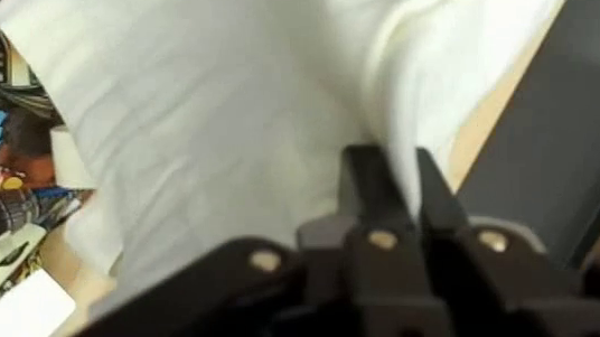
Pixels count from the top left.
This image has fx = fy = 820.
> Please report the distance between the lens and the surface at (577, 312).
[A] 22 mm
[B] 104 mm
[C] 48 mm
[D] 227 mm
[B]
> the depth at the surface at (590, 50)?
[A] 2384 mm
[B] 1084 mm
[A]
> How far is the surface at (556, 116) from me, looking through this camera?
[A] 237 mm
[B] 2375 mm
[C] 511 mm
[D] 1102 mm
[B]
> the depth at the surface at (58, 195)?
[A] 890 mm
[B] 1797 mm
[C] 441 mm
[C]
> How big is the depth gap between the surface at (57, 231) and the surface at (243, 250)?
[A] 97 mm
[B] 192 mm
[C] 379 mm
[C]
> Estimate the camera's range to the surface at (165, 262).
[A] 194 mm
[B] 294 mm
[A]
